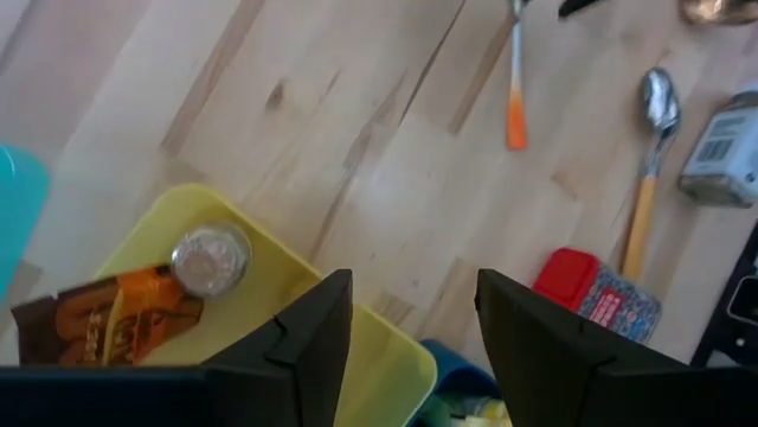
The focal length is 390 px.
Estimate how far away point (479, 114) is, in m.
0.30
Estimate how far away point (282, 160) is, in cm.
26.3
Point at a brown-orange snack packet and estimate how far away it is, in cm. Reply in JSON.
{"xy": [113, 313], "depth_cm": 16.7}
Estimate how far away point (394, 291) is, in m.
0.29
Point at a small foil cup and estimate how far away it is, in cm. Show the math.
Location: (210, 257)
Edges: (182, 284), (241, 230)
Span in pixels = √((241 - 182)² + (284 - 230)²) = 80 px
Physical span ≈ 4.0 cm
Depth = focal length × physical span / span in pixels = 390 × 4.0 / 80 = 19.5 cm
